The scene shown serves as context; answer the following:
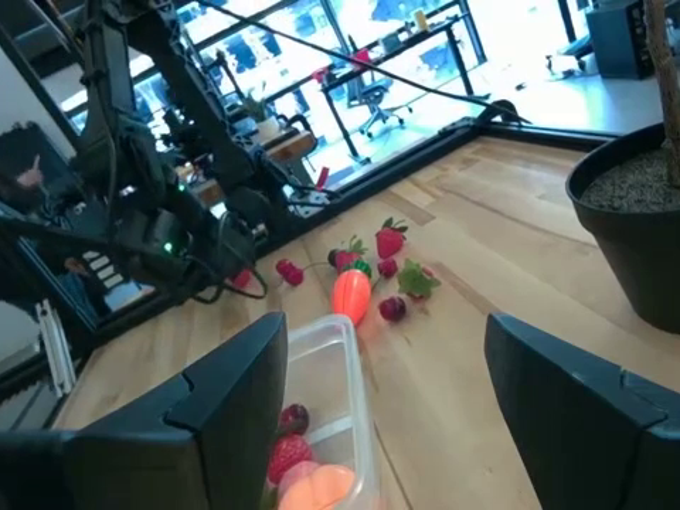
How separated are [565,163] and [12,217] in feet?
2.413

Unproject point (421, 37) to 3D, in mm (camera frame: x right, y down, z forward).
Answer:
(651, -1736, 3662)

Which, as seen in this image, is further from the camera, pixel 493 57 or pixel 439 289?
pixel 493 57

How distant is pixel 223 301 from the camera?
0.663 m

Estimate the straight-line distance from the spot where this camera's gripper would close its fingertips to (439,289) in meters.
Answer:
0.333

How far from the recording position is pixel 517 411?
0.297ft

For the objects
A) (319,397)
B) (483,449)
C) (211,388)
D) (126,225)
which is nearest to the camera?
(211,388)

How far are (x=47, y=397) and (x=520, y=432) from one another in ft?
2.464

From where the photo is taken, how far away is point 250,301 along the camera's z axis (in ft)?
2.026

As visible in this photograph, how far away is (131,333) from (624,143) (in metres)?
0.689

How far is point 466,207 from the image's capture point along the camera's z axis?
558 millimetres

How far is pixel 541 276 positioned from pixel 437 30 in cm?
376.8

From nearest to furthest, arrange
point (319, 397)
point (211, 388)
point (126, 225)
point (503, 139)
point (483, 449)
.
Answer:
point (211, 388)
point (483, 449)
point (319, 397)
point (126, 225)
point (503, 139)

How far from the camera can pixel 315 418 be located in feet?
1.147

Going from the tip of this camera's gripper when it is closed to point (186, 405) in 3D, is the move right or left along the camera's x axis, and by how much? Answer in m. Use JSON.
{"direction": "left", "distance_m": 0.035}

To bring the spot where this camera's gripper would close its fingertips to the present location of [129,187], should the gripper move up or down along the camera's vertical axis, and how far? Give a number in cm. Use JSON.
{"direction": "up", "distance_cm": 8.9}

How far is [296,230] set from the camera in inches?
29.65

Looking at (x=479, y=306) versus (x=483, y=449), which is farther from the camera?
(x=479, y=306)

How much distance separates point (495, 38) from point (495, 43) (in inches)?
1.25

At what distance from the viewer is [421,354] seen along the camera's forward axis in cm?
36.3

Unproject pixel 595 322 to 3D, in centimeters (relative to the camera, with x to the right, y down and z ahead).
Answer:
(17.4, 4.6, 30.8)

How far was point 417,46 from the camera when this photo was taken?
144.84 inches

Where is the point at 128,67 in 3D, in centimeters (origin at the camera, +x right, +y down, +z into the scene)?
(-24.0, -21.3, 52.9)

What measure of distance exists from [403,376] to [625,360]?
5.93 inches

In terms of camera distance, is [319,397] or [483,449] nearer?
[483,449]

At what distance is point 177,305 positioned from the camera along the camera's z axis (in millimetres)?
731

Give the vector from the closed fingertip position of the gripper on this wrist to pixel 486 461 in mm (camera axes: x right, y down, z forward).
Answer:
(69, 98, 150)
